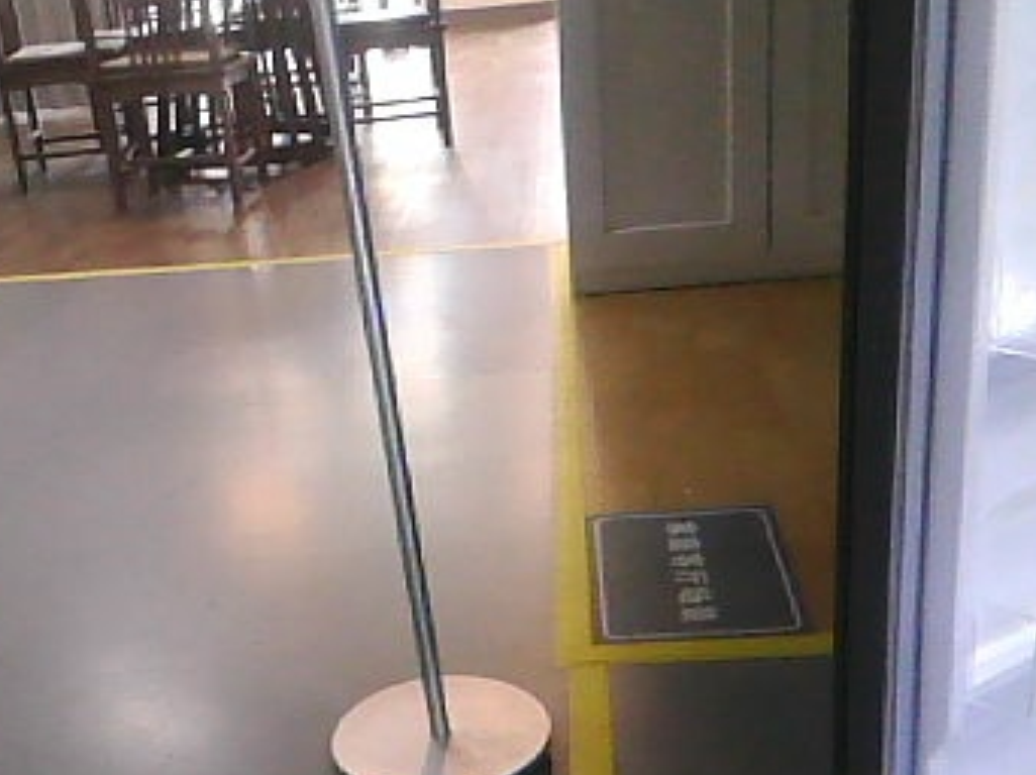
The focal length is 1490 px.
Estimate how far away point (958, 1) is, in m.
0.89
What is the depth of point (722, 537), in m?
2.33
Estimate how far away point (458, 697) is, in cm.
189.2
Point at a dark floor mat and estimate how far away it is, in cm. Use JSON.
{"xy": [698, 570], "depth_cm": 222.6}
